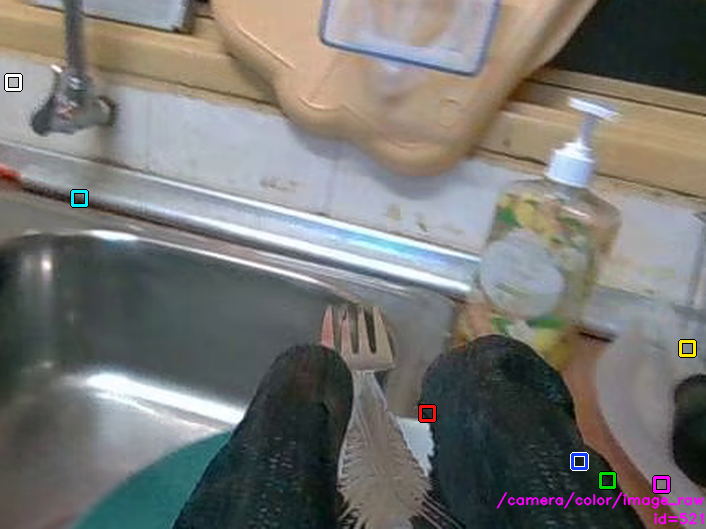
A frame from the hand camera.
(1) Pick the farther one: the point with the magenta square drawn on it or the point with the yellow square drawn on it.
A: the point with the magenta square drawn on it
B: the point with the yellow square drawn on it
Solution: B: the point with the yellow square drawn on it
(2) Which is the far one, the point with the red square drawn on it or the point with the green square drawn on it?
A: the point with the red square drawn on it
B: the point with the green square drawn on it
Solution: A: the point with the red square drawn on it
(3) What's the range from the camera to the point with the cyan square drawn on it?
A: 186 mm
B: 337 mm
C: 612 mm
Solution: C: 612 mm
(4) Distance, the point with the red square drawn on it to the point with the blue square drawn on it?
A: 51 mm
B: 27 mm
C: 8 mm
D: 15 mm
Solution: B: 27 mm
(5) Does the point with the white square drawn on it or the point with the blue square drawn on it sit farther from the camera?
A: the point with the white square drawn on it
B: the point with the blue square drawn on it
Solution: A: the point with the white square drawn on it
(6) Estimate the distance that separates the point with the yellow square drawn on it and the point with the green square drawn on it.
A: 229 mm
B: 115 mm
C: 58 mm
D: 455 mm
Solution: D: 455 mm
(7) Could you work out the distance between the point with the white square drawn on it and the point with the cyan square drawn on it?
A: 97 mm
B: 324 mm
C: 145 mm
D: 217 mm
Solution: C: 145 mm
